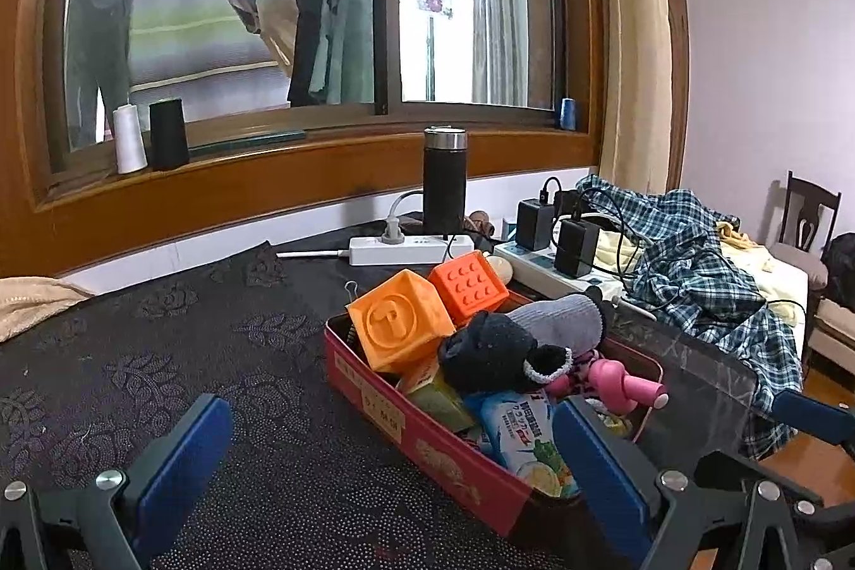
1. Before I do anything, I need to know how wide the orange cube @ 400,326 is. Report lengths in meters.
0.064 m
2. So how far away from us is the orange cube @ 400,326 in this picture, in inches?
10.2 in
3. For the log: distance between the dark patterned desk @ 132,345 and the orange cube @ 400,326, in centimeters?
33.3 cm
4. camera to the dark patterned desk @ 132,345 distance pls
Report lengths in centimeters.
37.8 cm
